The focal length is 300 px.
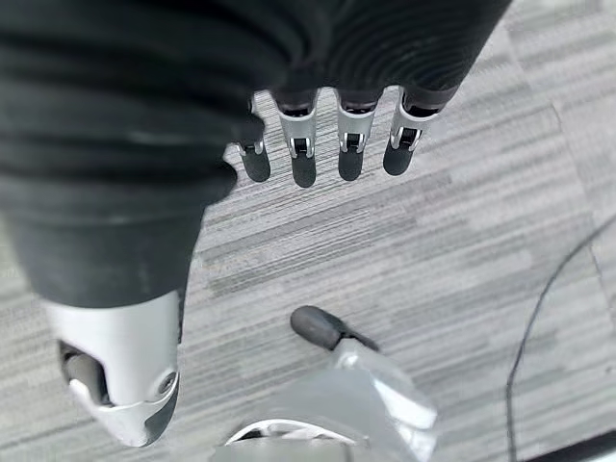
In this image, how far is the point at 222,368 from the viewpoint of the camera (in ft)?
1.95

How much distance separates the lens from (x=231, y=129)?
0.06 meters

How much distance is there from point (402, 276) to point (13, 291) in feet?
2.56

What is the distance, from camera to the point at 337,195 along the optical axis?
23.20 inches

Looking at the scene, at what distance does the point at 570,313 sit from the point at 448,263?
0.24 metres

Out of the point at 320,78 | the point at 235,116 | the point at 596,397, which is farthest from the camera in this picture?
the point at 596,397

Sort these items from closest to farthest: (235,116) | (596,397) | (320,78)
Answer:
(235,116)
(320,78)
(596,397)

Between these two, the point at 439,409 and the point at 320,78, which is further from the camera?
the point at 439,409

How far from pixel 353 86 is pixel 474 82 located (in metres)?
0.65

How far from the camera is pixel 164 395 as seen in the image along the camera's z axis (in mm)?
87

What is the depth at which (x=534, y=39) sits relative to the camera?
57.6cm

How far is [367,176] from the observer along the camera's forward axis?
1.927ft

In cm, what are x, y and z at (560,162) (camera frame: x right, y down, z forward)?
(50.6, -15.8, 56.9)

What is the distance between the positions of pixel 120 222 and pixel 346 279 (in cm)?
55.4

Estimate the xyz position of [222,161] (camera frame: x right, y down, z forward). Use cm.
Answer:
(-1.5, -1.9, 6.7)

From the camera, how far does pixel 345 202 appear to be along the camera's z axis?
1.932 ft

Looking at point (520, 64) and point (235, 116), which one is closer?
point (235, 116)

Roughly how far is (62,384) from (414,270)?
73.1 centimetres

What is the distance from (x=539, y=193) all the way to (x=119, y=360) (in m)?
0.72

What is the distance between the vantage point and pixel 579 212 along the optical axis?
1.856ft

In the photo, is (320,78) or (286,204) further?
(286,204)

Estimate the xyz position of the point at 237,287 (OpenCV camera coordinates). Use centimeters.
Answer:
(-10.9, 8.2, 59.6)

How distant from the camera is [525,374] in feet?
1.85
